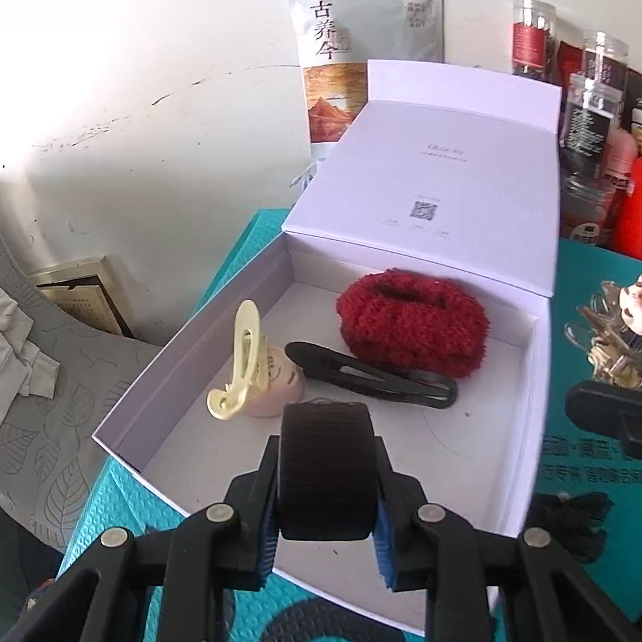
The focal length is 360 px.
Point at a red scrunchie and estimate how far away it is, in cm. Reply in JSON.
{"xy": [411, 324], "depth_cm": 25.0}
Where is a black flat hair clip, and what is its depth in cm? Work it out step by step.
Pixel: (371, 376)
Edges: (287, 356), (456, 399)
Span in the image = sqrt((456 - 287)^2 + (399 - 356)^2) = 174 px
True span ≈ 12.6 cm
Distance from the camera = focal length * true span / span in the image = 360 * 12.6 / 174 = 26.1 cm
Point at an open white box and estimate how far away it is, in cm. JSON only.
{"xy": [532, 416], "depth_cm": 20.1}
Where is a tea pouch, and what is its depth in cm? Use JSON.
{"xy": [365, 53], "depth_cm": 36.6}
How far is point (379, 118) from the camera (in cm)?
37.4
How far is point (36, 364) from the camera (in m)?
0.63
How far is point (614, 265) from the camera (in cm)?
30.3
